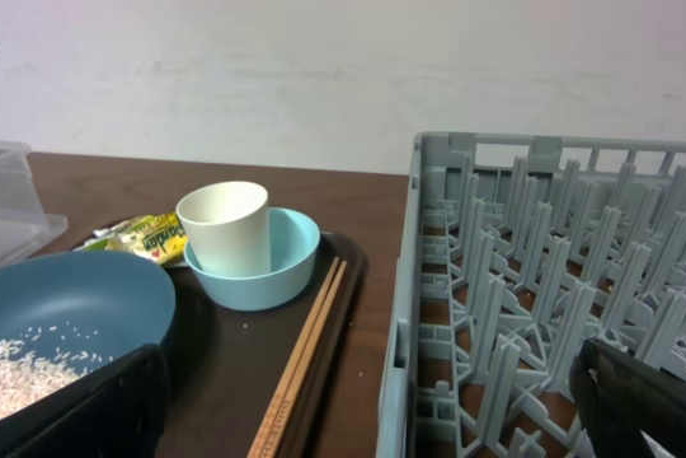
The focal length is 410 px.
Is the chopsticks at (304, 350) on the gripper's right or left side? left
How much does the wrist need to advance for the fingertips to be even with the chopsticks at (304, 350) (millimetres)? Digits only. 174
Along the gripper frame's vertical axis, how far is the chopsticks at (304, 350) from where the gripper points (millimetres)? down by 144
